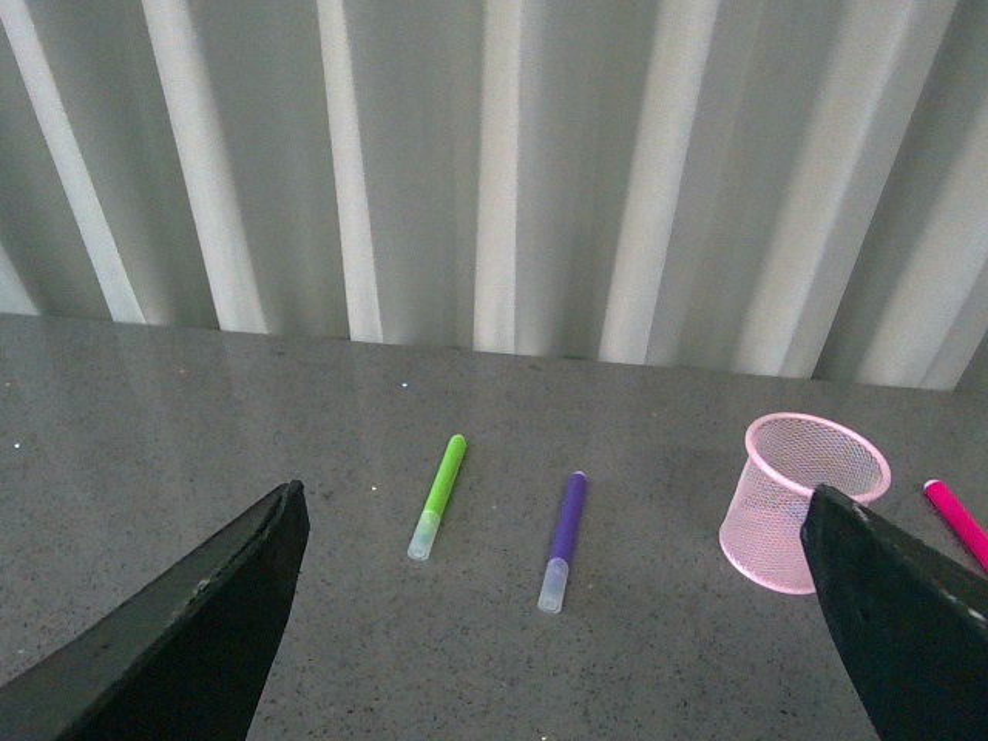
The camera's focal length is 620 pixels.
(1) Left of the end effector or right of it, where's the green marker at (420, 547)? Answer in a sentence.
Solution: With the gripper as reference, the green marker at (420, 547) sits to the left.
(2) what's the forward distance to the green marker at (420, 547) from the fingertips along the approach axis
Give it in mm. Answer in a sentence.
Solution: The forward distance from the fingertips along the approach axis to the green marker at (420, 547) is 245 mm.
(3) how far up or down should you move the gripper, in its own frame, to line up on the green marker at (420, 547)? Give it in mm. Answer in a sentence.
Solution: The up/down offset of the green marker at (420, 547) from the tool axis, in gripper coordinates, is 255 mm down.
